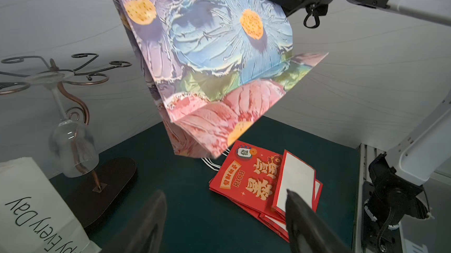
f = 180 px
Input: Is the bag at [29, 229] found on the right side of the jaws from the camera's view?
Output: No.
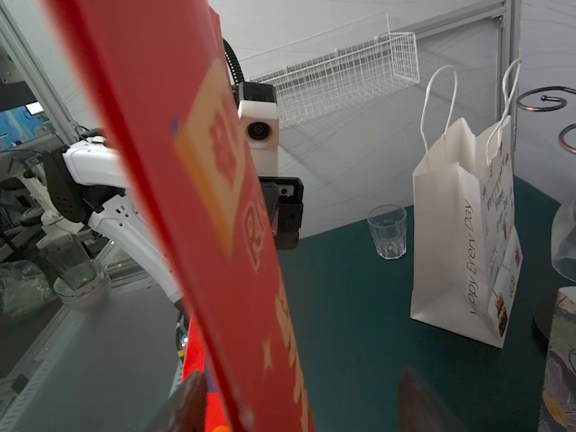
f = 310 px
Input: Is the bag at [466, 250] found on the right side of the jaws from the camera's view?
Output: Yes.
